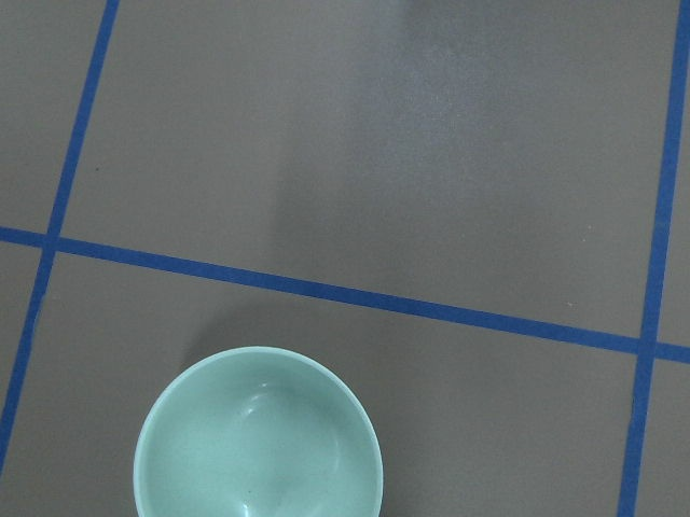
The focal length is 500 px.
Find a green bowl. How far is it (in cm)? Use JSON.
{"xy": [257, 433], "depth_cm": 31.2}
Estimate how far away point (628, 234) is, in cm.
31.5
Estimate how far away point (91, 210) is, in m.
0.346
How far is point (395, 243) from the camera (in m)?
0.326
